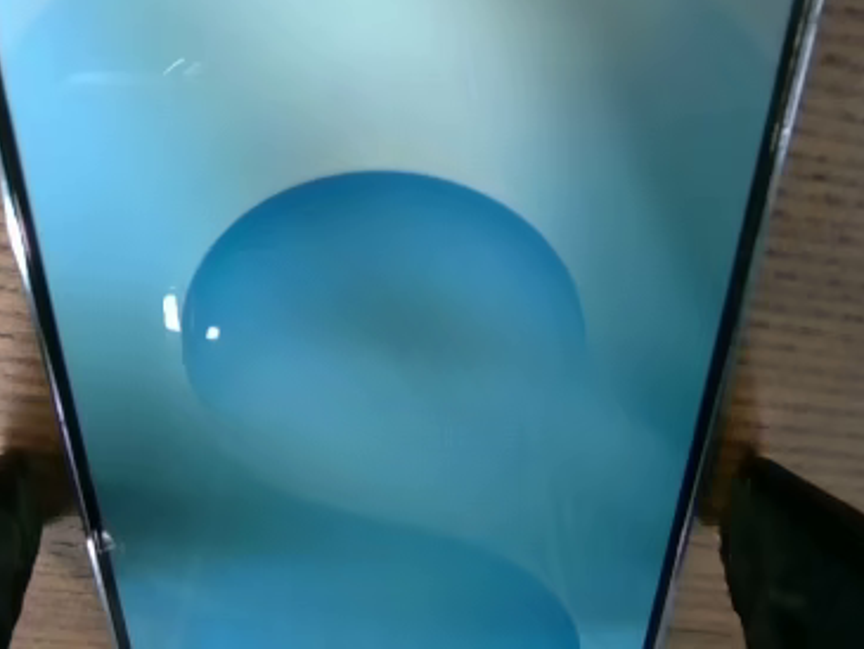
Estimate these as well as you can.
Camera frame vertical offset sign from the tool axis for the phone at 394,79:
up
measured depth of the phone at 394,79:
72 mm
